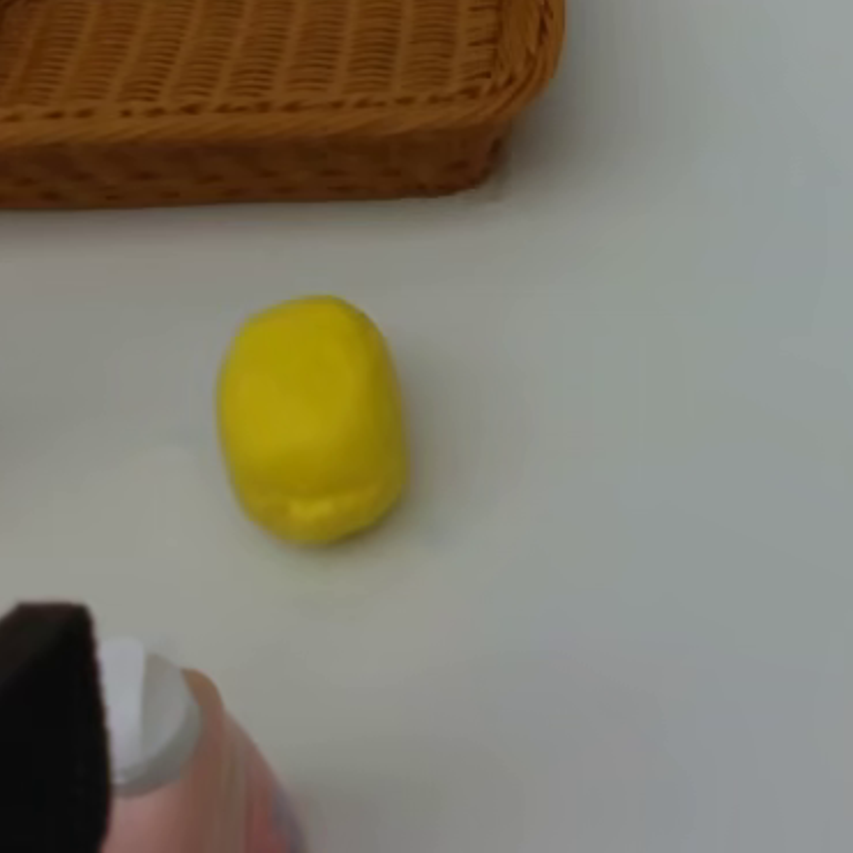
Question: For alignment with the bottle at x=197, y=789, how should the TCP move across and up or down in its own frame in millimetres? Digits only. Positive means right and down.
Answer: (-75, +141)

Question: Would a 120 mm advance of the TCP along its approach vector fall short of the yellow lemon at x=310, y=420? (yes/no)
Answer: Yes.

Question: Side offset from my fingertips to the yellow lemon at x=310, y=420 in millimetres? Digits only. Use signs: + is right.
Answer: -65

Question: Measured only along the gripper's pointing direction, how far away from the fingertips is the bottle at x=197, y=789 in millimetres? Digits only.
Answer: 144

